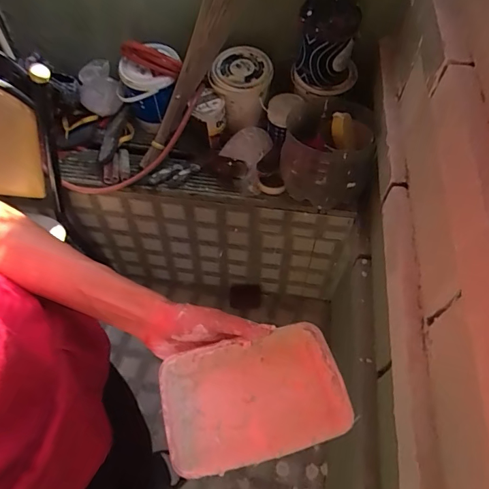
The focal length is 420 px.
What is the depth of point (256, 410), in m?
0.39
